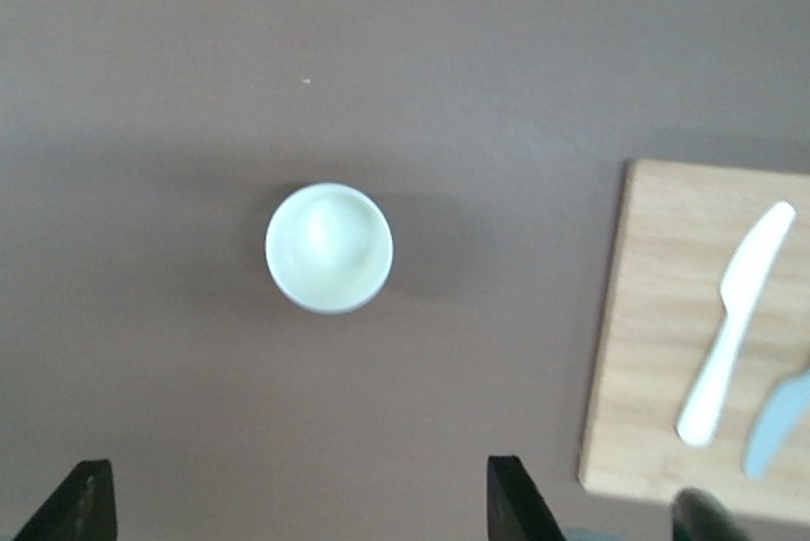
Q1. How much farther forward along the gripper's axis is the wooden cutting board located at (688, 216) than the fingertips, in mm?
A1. approx. 262 mm

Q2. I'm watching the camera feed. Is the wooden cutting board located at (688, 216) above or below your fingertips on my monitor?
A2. above

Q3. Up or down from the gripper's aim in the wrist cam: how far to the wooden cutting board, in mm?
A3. up: 43 mm

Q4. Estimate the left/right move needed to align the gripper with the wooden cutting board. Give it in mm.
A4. right: 246 mm

